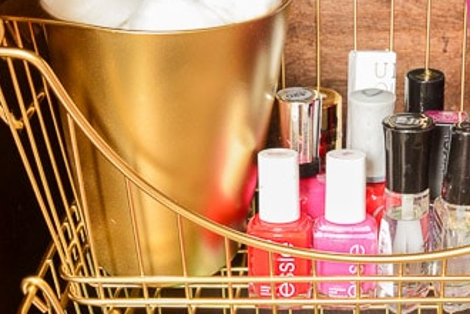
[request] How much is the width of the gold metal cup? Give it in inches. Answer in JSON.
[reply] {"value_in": 4.1}
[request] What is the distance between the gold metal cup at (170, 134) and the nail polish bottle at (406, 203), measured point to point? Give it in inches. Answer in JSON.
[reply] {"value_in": 4.4}
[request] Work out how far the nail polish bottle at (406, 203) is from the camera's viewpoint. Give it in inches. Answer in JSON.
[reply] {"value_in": 25.3}
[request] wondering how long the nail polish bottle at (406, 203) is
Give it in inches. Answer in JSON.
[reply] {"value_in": 3.4}
